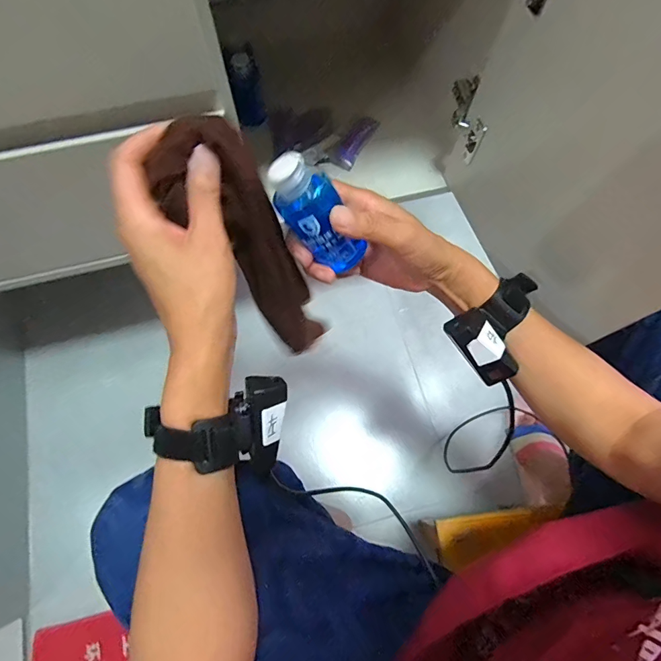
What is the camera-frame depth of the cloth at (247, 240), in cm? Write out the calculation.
Edges: (168, 125), (314, 343)
Actual size parallel to the image plane ≈ 21.5 cm
Size in the image = sqrt((314 - 168)^2 + (343 - 125)^2) = 262 px
Focal length ≈ 410 px
Distance from the camera = focal length * actual size / size in the image = 410 * 21.5 / 262 = 33.6 cm
